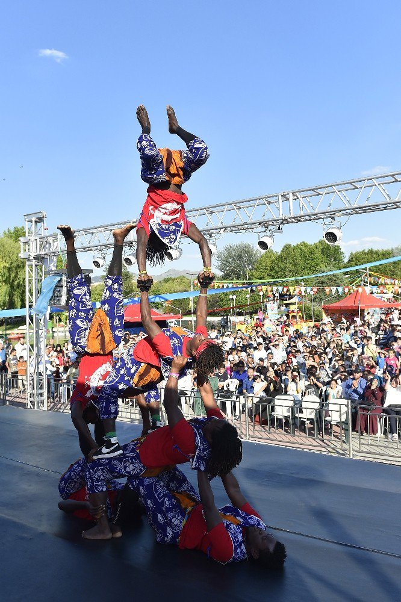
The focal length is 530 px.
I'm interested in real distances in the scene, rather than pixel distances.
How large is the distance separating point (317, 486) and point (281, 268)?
132 feet

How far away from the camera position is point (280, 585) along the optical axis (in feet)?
8.43

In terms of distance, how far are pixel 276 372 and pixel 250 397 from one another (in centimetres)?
186

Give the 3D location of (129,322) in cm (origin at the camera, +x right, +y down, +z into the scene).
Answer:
(-204, 63, 1515)

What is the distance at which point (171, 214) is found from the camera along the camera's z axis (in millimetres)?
3793

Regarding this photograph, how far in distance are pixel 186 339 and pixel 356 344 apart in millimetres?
9943

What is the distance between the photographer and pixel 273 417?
7.41 meters

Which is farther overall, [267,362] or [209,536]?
[267,362]

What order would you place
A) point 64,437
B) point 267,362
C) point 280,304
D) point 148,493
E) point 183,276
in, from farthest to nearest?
1. point 183,276
2. point 280,304
3. point 267,362
4. point 64,437
5. point 148,493

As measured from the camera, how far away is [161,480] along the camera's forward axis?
313 cm

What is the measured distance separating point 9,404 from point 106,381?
686 cm

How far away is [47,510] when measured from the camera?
12.0 feet

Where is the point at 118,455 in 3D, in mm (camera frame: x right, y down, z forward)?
(-505, 955, 3248)

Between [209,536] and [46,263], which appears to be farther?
[46,263]

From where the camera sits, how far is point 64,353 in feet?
42.2

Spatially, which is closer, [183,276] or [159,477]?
[159,477]

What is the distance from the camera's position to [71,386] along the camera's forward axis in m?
9.23

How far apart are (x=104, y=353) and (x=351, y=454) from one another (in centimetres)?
342

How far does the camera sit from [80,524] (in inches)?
134

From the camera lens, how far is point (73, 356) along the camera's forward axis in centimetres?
1174

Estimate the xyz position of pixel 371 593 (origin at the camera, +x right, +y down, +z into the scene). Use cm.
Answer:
(80, 137, 247)

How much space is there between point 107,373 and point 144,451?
3.16 ft

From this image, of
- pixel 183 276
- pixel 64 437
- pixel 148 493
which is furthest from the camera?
pixel 183 276
